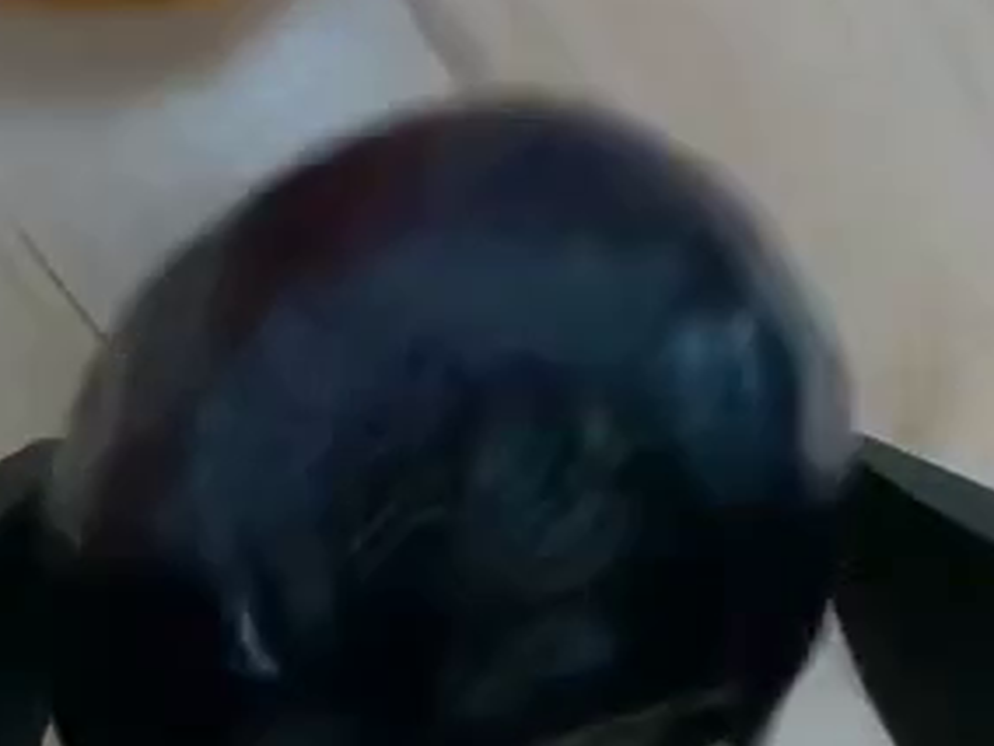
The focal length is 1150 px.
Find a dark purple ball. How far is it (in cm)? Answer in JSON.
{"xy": [446, 502], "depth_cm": 7.7}
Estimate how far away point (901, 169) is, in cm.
13.6
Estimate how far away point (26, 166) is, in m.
0.118
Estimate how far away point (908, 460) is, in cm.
9.9
